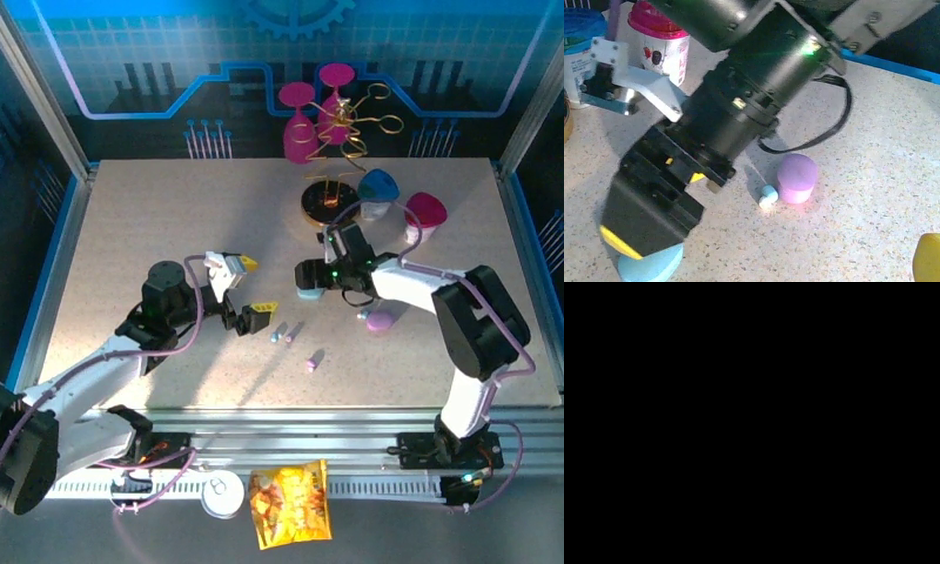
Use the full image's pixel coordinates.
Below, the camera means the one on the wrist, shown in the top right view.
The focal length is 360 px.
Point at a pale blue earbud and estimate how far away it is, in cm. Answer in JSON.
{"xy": [768, 196], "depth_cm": 36.7}
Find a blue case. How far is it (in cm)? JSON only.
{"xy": [648, 270], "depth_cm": 28.0}
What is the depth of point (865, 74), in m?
0.629
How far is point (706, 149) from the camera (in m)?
0.241
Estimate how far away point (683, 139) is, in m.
0.237
